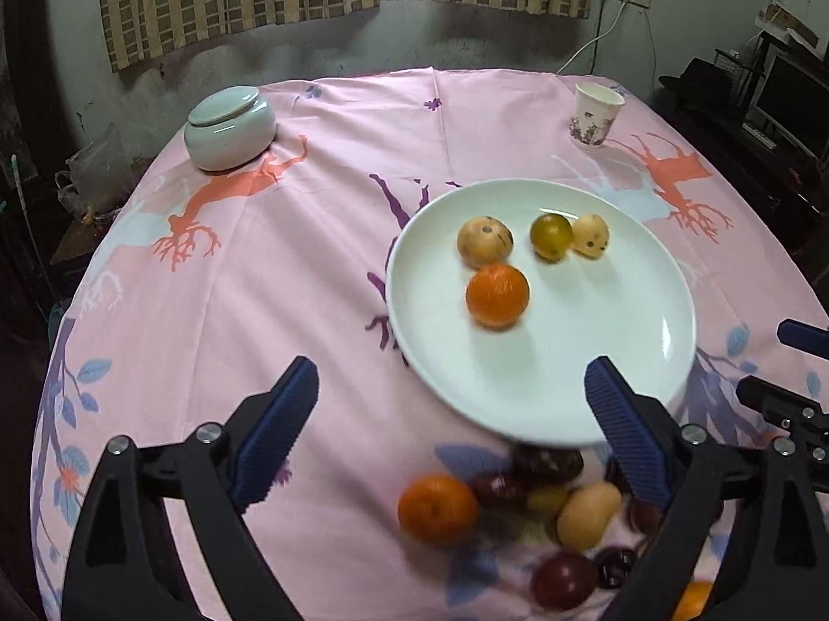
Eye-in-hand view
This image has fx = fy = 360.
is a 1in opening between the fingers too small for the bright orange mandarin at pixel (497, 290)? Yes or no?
yes
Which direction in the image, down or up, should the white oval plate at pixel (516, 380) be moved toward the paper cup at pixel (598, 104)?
up
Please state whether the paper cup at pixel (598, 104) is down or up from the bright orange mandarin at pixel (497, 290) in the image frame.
up
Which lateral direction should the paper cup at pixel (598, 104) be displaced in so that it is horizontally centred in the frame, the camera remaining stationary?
left
